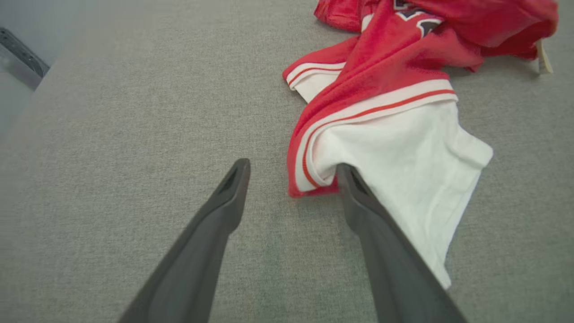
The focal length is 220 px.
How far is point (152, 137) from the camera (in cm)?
18.8
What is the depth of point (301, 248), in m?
0.147
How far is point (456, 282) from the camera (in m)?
0.137
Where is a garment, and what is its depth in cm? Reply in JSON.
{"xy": [377, 124], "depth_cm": 13.5}
